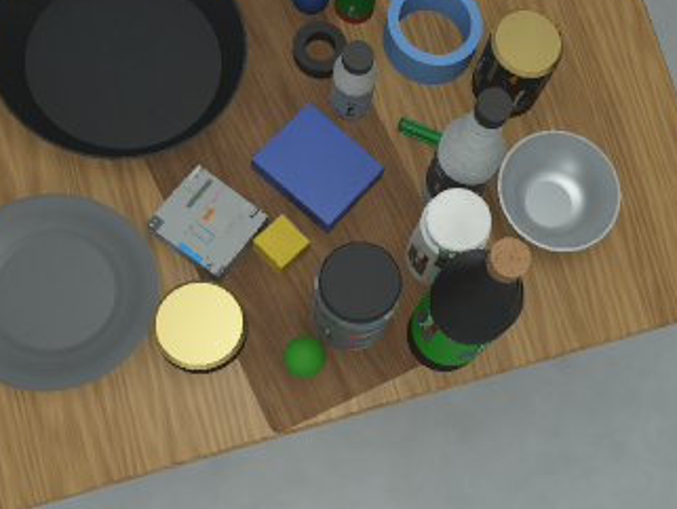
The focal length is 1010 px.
**Find the depth of the plate seen at column 49, row 292.**
99.5 cm

**Find the depth of the bottle seen at column 469, row 148.**
88.2 cm

**Find the depth of point column 11, row 229.**
100.2 cm

**Find the depth of the jar seen at column 355, row 296.**
87.3 cm

**Find the depth of point column 484, row 501.**
170.4 cm

